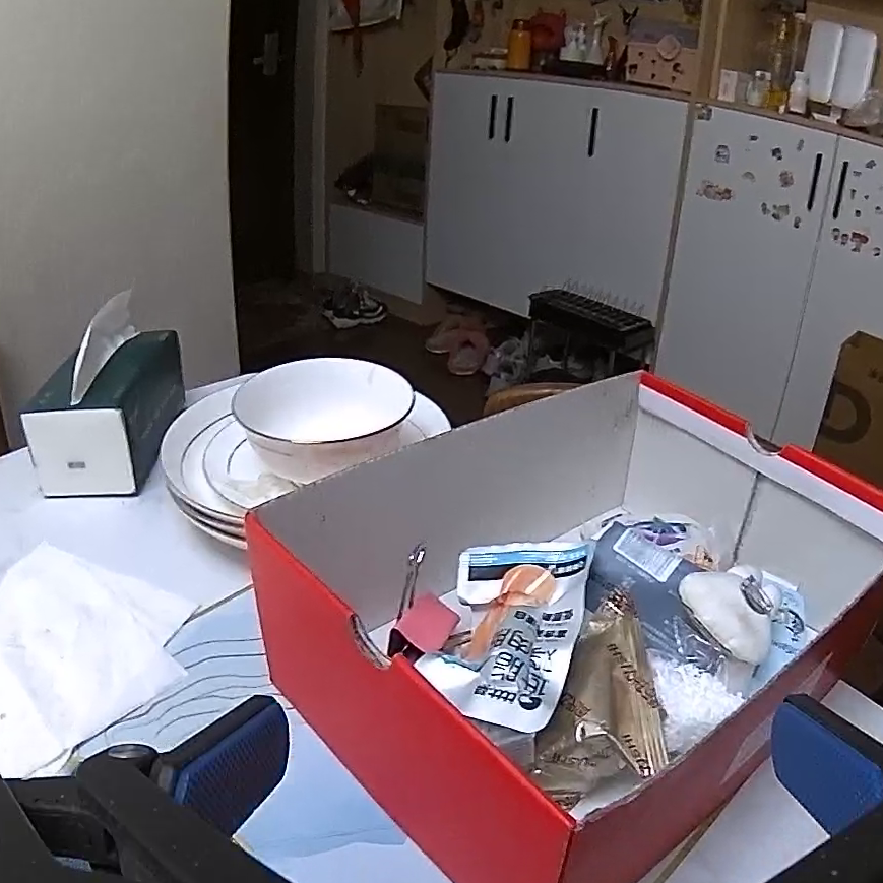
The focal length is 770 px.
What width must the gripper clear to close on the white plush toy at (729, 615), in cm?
4.6 cm

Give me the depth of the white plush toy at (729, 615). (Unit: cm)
35.2 cm

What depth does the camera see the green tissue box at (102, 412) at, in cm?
47.0 cm

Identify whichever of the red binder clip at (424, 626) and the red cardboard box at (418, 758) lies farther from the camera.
The red binder clip

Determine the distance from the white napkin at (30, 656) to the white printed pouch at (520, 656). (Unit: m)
0.288 m

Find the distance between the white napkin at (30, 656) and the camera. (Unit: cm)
36.9 cm

